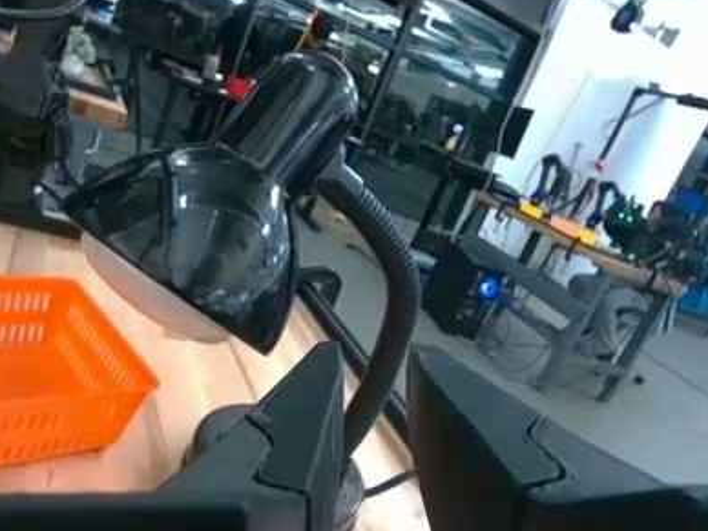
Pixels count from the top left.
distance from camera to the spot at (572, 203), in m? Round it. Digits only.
3.66

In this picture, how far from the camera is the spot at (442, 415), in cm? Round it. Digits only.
8

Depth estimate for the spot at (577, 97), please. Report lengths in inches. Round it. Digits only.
172

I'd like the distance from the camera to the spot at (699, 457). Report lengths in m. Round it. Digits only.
2.89

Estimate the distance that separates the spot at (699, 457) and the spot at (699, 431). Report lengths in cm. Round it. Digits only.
35

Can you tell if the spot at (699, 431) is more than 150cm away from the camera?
Yes

